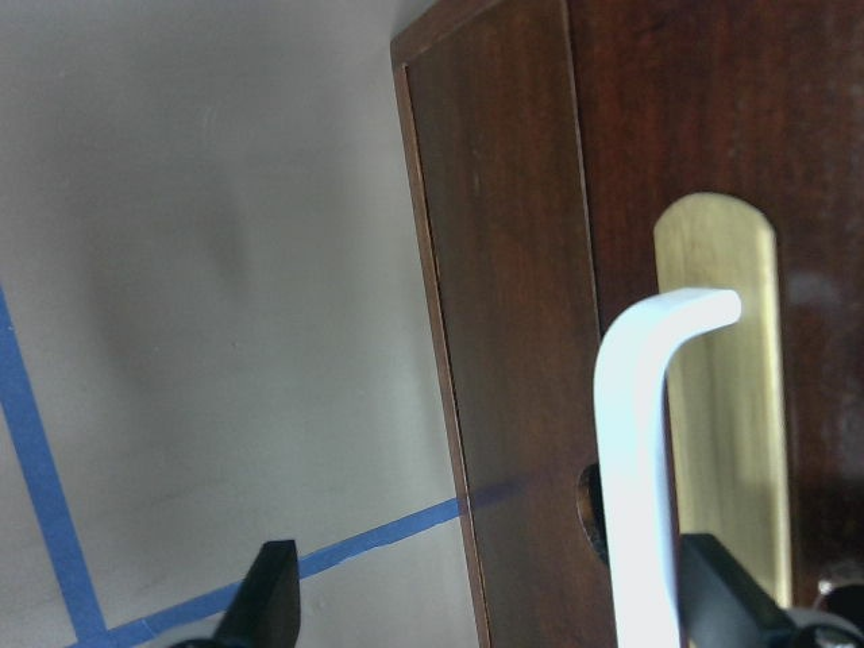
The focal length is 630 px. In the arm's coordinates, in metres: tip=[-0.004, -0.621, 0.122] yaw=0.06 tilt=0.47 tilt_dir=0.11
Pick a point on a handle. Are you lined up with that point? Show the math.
Handle: at (636, 473)
Going straight down, the gripper lands at: (337, 437)
Gap right in the picture ≈ 0.014 m
Gap up in the picture ≈ 0.029 m, ignoring height (the point only appears below the landing spot because of the viewpoint)
Picture right, in the arm's axes = (cos(yaw), sin(yaw)) = (cos(0.06), sin(0.06)) = (0.998, 0.060)
Picture up, in the arm's axes = (-sin(yaw), cos(yaw)) = (-0.060, 0.998)
Move = gap right × picture right + gap up × picture up = 0.014 × (0.998, 0.060) + 0.029 × (-0.060, 0.998) = (0.012, 0.030) m
New position = tip + move = (-0.004, -0.621) + (0.012, 0.030) = (0.008, -0.591) m
Distance to move = √(0.012² + 0.030²) = 0.032 m
Lined up (within 0.02 m)? 0.032 ≥ 0.02, so no
